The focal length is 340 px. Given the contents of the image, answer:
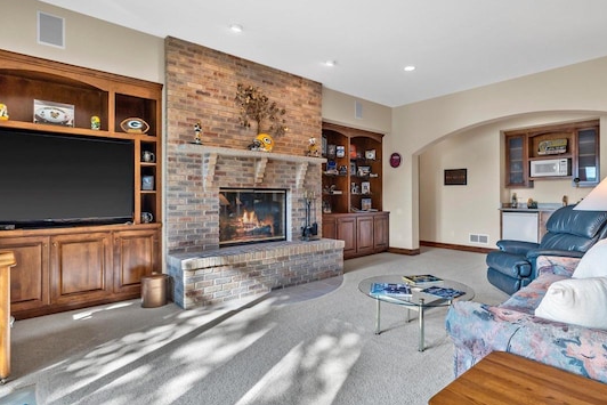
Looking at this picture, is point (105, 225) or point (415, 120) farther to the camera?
point (415, 120)

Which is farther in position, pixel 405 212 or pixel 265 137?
pixel 405 212

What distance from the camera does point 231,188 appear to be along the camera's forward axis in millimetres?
4585

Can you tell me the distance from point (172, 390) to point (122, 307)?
1913mm

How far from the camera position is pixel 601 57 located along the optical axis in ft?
13.3

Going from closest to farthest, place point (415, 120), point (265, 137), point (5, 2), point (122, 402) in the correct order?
1. point (122, 402)
2. point (5, 2)
3. point (265, 137)
4. point (415, 120)

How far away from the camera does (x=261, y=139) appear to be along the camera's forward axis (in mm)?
4702

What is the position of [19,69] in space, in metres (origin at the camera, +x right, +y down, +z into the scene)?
(-2.62, -1.24, 3.36)

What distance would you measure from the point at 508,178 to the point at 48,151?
24.3 feet

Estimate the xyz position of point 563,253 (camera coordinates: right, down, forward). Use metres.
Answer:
(2.43, 0.48, 3.07)

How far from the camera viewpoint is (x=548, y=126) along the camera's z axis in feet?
20.0

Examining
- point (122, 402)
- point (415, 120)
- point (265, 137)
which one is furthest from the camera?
point (415, 120)

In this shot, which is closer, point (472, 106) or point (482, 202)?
point (472, 106)

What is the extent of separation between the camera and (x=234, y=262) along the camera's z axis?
157 inches

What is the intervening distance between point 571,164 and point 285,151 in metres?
5.16

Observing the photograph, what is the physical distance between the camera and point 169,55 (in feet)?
13.3

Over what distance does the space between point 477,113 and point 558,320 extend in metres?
4.79

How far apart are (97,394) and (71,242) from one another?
1.96m

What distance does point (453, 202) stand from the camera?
737 centimetres

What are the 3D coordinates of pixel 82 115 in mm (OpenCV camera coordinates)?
(-2396, -952, 3924)

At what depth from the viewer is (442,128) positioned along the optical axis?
591 cm

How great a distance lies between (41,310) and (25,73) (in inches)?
91.1

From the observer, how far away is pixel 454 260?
6048mm
